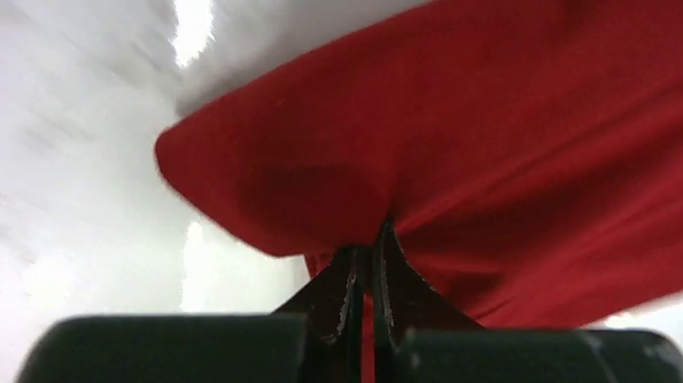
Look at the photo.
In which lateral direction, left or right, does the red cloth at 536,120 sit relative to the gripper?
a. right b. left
a
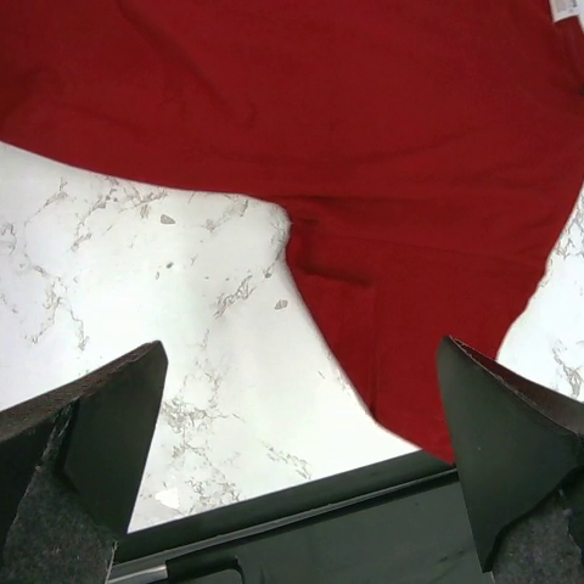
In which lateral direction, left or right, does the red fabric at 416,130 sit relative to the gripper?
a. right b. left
a
